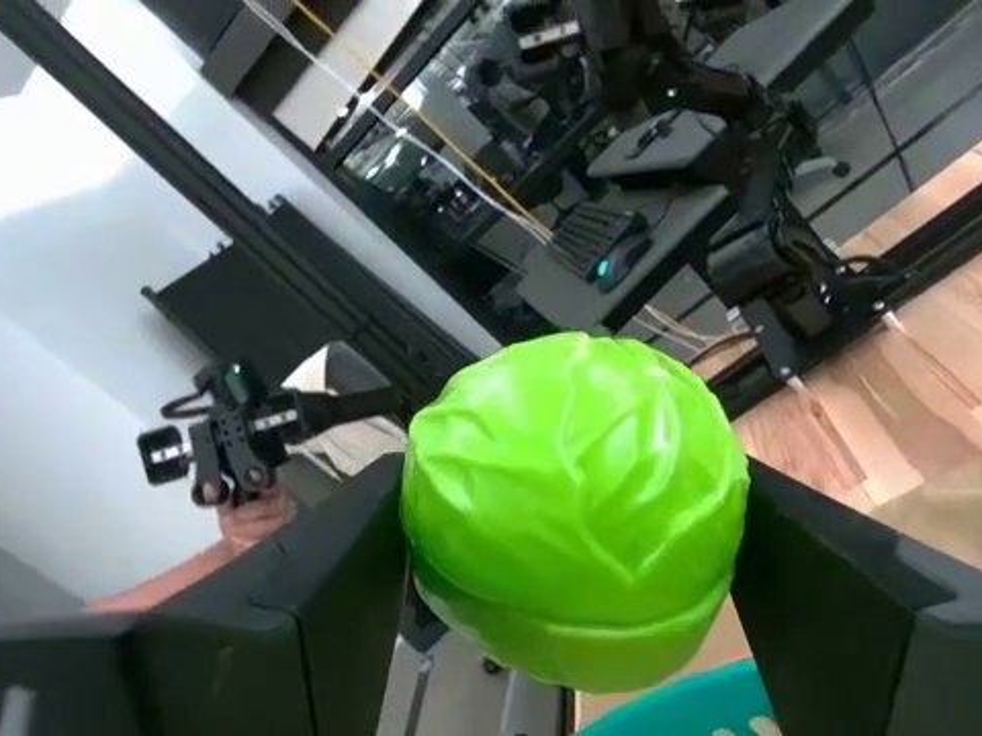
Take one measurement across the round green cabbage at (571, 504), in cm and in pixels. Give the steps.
Actual span ≈ 4.7 cm
Edges: (545, 682), (597, 336)
Apparent span = sqrt((597 - 545)^2 + (682 - 336)^2) = 350 px
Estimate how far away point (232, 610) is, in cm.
6.0
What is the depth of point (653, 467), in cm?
8.2
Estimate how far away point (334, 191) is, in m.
3.524
